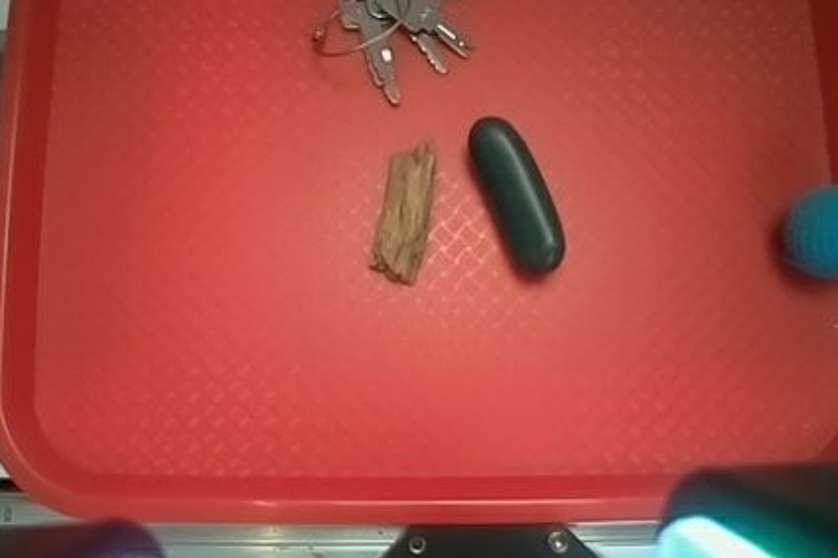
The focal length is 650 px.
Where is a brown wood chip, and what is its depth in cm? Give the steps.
Pixel: (403, 213)
Endpoints: (392, 281), (421, 144)
Size in pixels = sqrt((421 - 392)**2 + (281 - 144)**2) = 140 px
True size ~ 6.2 cm
Distance = focal length * true size / size in pixels = 650 * 6.2 / 140 = 28.8 cm
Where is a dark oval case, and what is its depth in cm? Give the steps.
Pixel: (515, 194)
Endpoints: (485, 119), (549, 272)
Size in pixels = sqrt((549 - 485)**2 + (272 - 119)**2) = 166 px
True size ~ 7.1 cm
Distance = focal length * true size / size in pixels = 650 * 7.1 / 166 = 27.8 cm
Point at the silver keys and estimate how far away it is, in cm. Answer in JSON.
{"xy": [399, 10], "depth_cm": 29.7}
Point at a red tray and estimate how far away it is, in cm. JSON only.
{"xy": [419, 448], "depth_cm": 28.4}
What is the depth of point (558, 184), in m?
0.297
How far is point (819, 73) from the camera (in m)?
0.306
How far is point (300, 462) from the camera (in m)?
0.283
